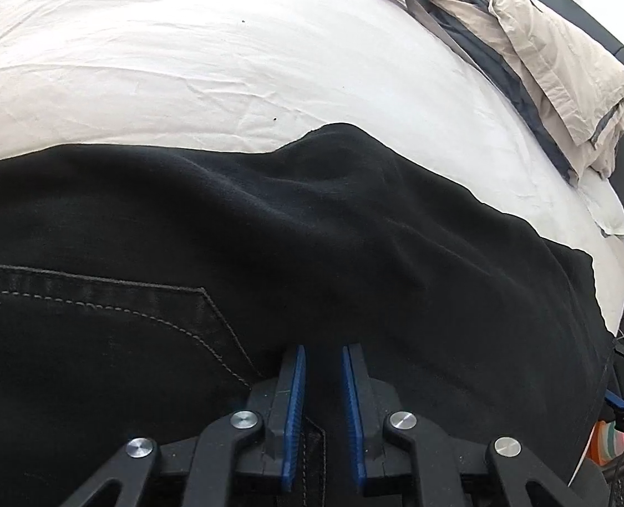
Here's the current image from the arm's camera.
**Point (253, 222) vs point (238, 396): is the first one nearer the camera?**
no

**What's the distance between point (483, 457) and point (351, 64)?**
approximately 13.1 inches

**Work out how far point (107, 361) is from the camera's viewpoint.**
approximately 3.7 inches

**Based on this photo, what's the distance between point (238, 396) and point (107, 361)?**
approximately 1.9 inches

**what depth is point (47, 383) at**
approximately 3.1 inches

**Not the pixel distance, the real one: how far is point (537, 113) from point (47, 383)?**
approximately 46.1 inches

**Let me know the depth of point (351, 64).**
approximately 11.8 inches

**Please identify which of point (483, 457) and point (537, 113) is nearest the camera.**
point (483, 457)

